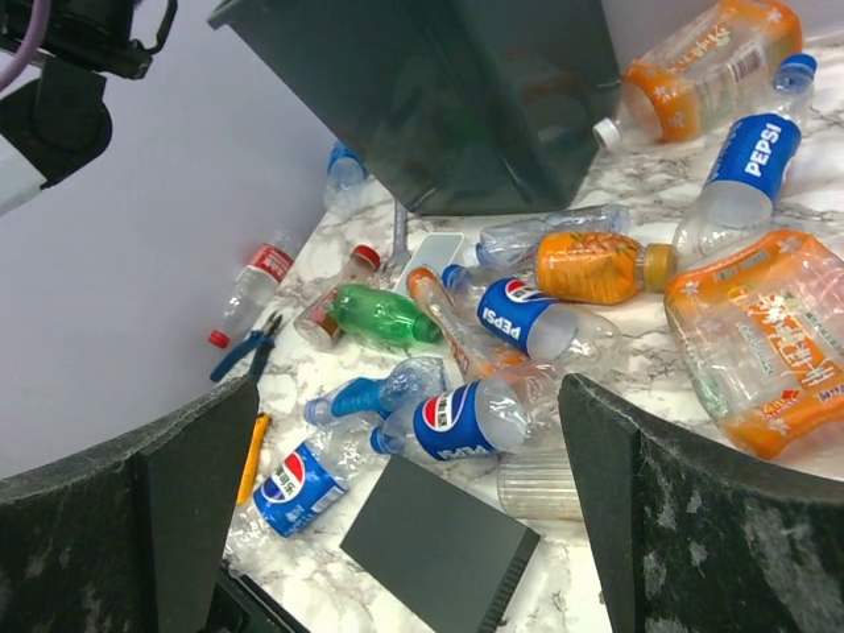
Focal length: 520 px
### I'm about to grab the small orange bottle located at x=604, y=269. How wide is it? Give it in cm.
6.4 cm

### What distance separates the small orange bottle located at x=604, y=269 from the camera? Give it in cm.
44.7 cm

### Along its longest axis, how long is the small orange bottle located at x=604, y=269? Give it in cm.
11.7 cm

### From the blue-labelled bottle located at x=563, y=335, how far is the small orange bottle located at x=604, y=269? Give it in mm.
73 mm

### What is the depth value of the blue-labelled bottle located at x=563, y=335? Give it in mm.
427 mm

